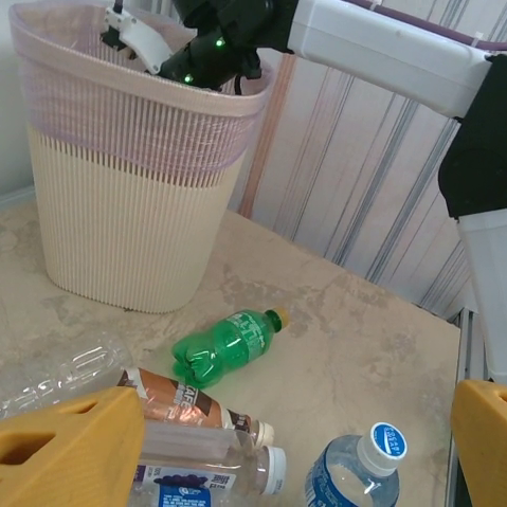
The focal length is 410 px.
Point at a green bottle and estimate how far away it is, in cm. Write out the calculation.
Location: (238, 338)
Edges: (221, 321), (241, 365)
Span in pixels = √((241 - 221)² + (365 - 321)²) = 48 px
Actual span ≈ 5.5 cm
Distance from the camera = focal length · actual span / span in pixels = 410 · 5.5 / 48 = 47.0 cm
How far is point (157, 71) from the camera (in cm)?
46.4
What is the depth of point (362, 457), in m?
0.296
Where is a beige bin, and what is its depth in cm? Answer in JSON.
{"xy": [138, 152], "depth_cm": 39.7}
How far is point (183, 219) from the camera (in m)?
0.457
